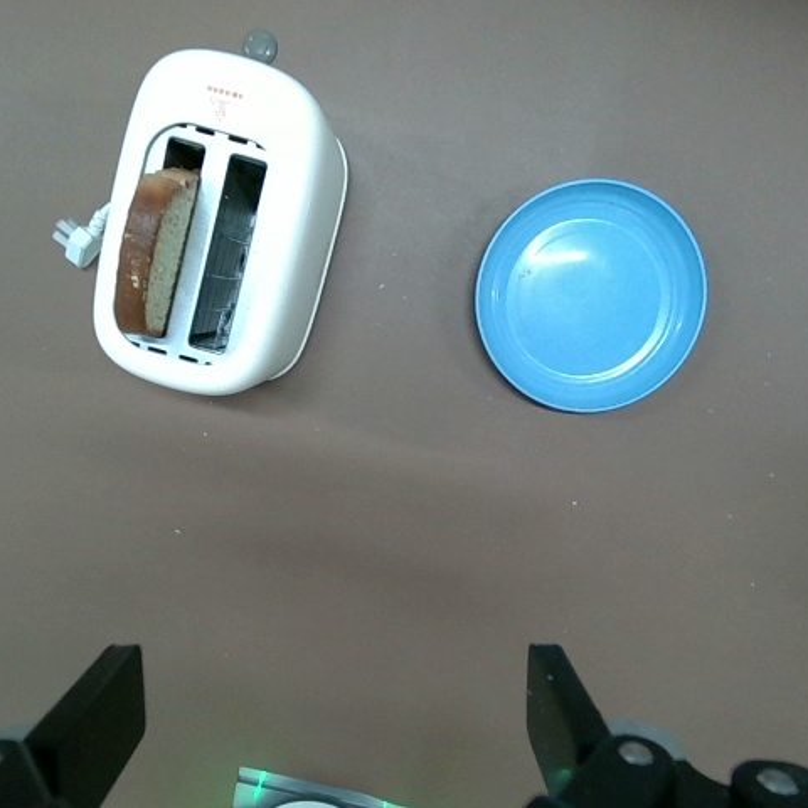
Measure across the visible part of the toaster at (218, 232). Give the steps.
Actual size ≈ 23.6 cm
Edge pixels: (179, 389), (264, 49)
Apparent size = √((264 − 179)² + (389 − 49)²) = 350 px
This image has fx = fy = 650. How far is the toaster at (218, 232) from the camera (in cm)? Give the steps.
Depth = focal length × actual size ÷ apparent size = 650 × 23.6 ÷ 350 = 43.8 cm
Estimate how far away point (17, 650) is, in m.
0.658
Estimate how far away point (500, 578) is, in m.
0.627
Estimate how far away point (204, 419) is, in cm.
61.1
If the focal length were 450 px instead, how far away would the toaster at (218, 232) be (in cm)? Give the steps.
Depth = focal length × actual size ÷ apparent size = 450 × 23.6 ÷ 350 = 30.3 cm
